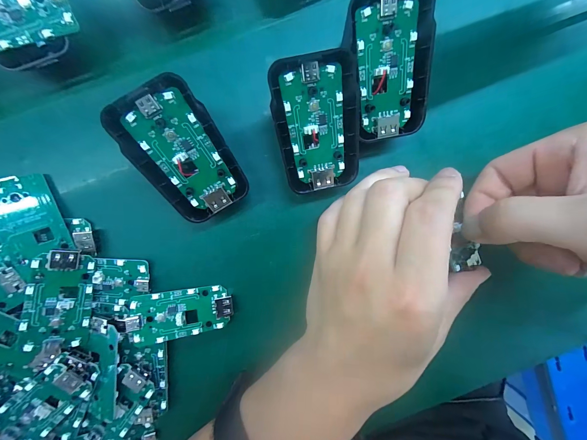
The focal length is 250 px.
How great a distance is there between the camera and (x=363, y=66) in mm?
136

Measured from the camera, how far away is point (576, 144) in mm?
117

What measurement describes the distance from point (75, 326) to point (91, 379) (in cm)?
3.5

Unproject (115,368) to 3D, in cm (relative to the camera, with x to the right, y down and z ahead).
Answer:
(-11.3, 9.5, 15.9)

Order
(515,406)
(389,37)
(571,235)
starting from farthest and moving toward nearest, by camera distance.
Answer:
1. (515,406)
2. (389,37)
3. (571,235)

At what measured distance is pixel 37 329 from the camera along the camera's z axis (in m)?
0.148

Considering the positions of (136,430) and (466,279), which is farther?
(136,430)

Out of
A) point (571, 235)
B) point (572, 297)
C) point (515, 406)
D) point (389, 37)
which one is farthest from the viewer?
point (515, 406)

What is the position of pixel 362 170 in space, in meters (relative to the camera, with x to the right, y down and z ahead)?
(0.046, -0.033, 0.166)

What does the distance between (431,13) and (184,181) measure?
15.4cm

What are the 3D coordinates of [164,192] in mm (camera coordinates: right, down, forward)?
(-70, -15, 135)

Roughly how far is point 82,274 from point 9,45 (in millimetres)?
130

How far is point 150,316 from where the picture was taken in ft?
0.535

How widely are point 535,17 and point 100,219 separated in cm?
31.7

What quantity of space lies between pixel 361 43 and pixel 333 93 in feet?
0.095

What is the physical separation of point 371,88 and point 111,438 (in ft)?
0.919

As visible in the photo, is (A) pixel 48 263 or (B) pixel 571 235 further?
(A) pixel 48 263

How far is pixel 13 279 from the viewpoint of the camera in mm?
145

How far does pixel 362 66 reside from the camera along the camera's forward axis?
136 mm

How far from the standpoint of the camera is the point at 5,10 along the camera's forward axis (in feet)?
0.413

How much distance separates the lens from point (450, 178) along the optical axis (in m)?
0.133

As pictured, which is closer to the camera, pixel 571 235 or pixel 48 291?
pixel 571 235

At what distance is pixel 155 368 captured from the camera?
0.168 m
